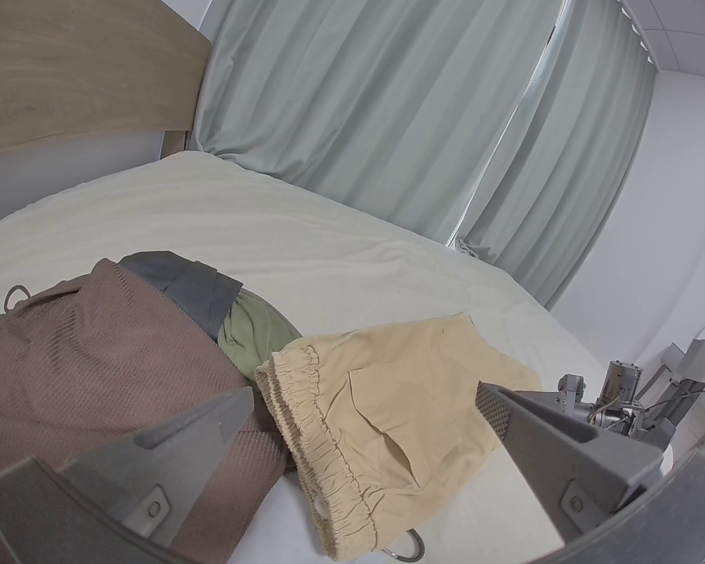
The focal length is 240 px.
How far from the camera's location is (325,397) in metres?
0.178

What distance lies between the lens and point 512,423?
6.6 centimetres

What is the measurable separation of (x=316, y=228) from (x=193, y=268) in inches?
17.38

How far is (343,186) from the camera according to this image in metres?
1.100

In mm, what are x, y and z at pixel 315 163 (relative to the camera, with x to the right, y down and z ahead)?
(-174, -543, 1021)

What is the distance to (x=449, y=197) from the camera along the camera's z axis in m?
1.188

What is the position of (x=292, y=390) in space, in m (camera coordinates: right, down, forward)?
(-0.040, 0.072, 0.151)

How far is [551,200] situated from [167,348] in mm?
1921

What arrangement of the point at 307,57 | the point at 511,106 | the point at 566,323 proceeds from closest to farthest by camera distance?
the point at 307,57 → the point at 511,106 → the point at 566,323

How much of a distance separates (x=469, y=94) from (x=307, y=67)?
29.97 inches

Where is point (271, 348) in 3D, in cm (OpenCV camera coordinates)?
(-7.9, 6.4, 22.4)

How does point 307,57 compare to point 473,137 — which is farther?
point 473,137

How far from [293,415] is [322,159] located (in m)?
1.108

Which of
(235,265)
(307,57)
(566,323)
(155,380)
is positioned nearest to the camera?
(155,380)

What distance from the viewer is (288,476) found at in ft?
0.476

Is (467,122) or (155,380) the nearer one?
(155,380)

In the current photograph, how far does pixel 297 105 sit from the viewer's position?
85.7cm

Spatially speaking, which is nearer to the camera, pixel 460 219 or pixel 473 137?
pixel 473 137

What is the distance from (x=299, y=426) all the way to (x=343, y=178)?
1106 millimetres

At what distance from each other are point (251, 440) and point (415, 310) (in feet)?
1.321

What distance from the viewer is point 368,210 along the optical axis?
3.899ft

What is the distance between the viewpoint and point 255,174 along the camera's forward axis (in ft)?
2.964

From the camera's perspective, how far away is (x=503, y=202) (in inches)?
47.62
